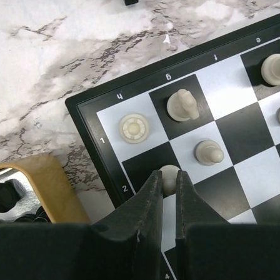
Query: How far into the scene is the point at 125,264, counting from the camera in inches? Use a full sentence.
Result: From the look of it, the point at 125,264 is 2.1 inches from the camera.
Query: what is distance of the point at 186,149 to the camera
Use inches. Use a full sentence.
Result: The point at 186,149 has a depth from the camera of 6.6 inches.
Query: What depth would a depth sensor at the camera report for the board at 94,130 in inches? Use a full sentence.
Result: The distance from the camera to the board at 94,130 comes out to 6.5 inches.
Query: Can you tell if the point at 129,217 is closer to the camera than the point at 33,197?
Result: yes
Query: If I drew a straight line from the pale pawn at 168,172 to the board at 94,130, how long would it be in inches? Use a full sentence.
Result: In the real scene, the pale pawn at 168,172 and the board at 94,130 are separated by 2.0 inches, point to point.
